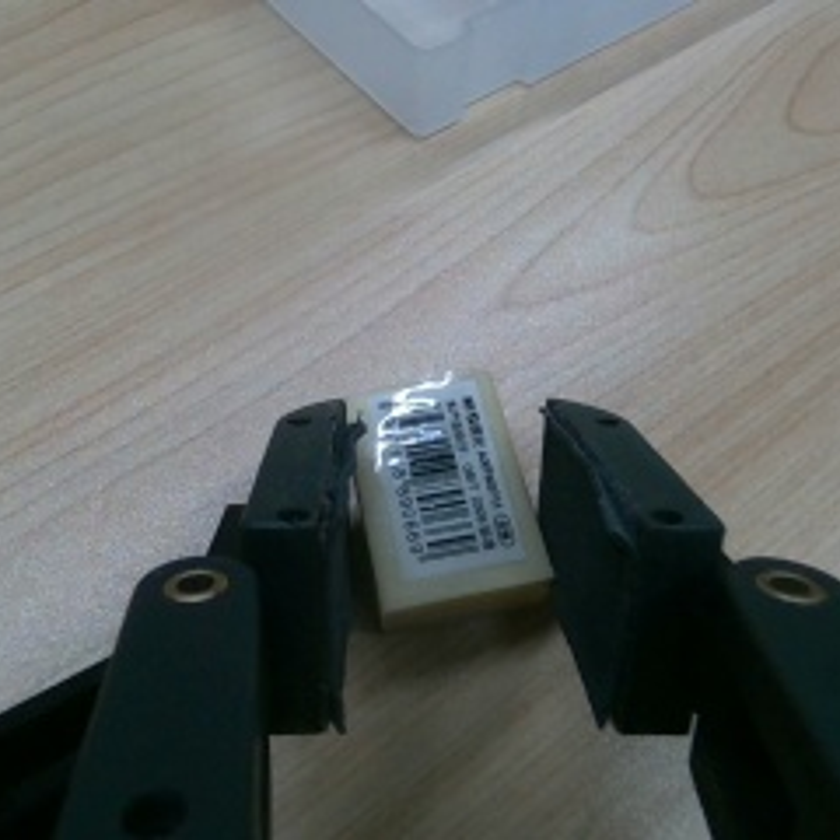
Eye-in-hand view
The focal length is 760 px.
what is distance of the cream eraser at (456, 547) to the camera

About 8.8 centimetres

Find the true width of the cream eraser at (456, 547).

About 2.0 centimetres

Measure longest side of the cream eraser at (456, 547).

About 2.9 centimetres

